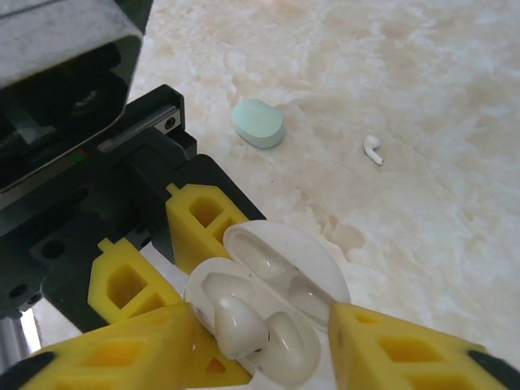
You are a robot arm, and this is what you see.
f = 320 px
**Question:** If the loose earbud near [370, 143] slid sideways at a constant speed, which way, right or left, would get it out of the photo later?
**Answer:** left

**Question:** Once the photo is flipped top to bottom, which side of the frame holds the loose earbud near [370, 143], left or right?
**Answer:** right

